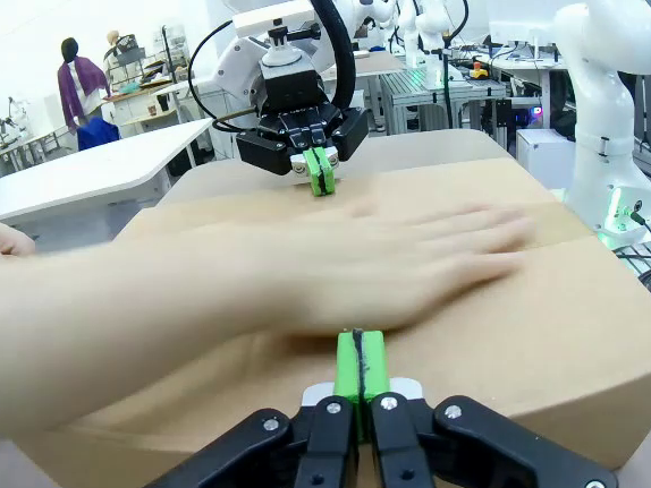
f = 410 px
Input: Given the surface at column 253, row 188 and the surface at column 269, row 245, return the one farther from the camera. Answer in JSON.
Output: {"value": "surface at column 253, row 188"}
Input: What's the camera's distance to the surface at column 58, row 169 (cm)? Answer in JSON.
Output: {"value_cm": 125.0}
Input: What's the extra depth of the surface at column 512, row 200 beyond the surface at column 379, row 366 (cm)? Answer in JSON.
Output: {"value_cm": 14.8}
Input: For this image, determine the depth of the surface at column 526, row 220. Report lengths in cm. Answer in JSON.
Output: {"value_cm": 23.0}
